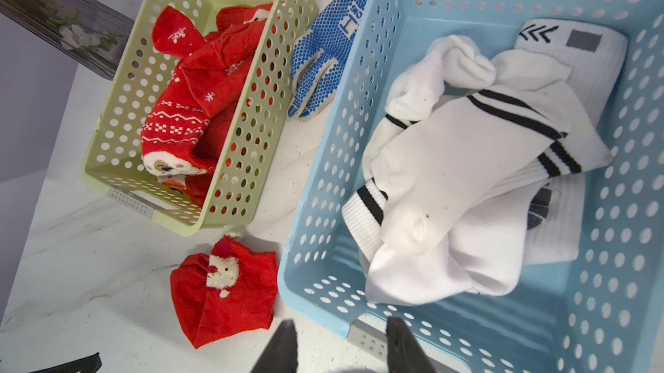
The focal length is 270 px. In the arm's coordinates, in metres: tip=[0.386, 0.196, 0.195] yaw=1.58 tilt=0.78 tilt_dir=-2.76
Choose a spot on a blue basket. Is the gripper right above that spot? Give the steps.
Blue basket: pixel (555, 344)
Spot straight below the gripper: (394, 290)
Gap right in the image ≈ 0.112 m
Gap up in the image ≈ -0.035 m
Image right, in the arm's axes = (cos(yaw), sin(yaw)) = (cos(1.58), sin(1.58)) = (-0.009, 1.000)
Image up, in the arm's axes = (-sin(yaw), cos(yaw)) = (-1.000, -0.009)
Move = gap right × image right + gap up × image up = 0.112 × (-0.009, 1.000) + (-0.035) × (-1.000, -0.009) = (0.034, 0.112) m
Goal = tip + move = (0.386, 0.196) + (0.034, 0.112) = (0.420, 0.308) m
Length of the move = √(0.034² + 0.112²) = 0.117 m
Lined up (within 0.02 m)? 0.117 ≥ 0.02, so no
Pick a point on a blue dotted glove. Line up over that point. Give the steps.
Blue dotted glove: pixel (323, 45)
Spot straight below the gripper: (394, 290)
Gap right in the image ≈ -0.078 m
Gap up in the image ≈ 0.248 m
Image right, in the arm's axes = (cos(yaw), sin(yaw)) = (cos(1.58), sin(1.58)) = (-0.009, 1.000)
Image up, in the arm's axes = (-sin(yaw), cos(yaw)) = (-1.000, -0.009)
Move = gap right × image right + gap up × image up = -0.078 × (-0.009, 1.000) + 0.248 × (-1.000, -0.009) = (-0.247, -0.080) m
Goal = tip + move = (0.386, 0.196) + (-0.247, -0.080) = (0.139, 0.116) m
Length of the move = √((-0.247)² + (-0.080)²) = 0.260 m
Lined up before moving (within 0.02 m)? 0.260 ≥ 0.02, so no
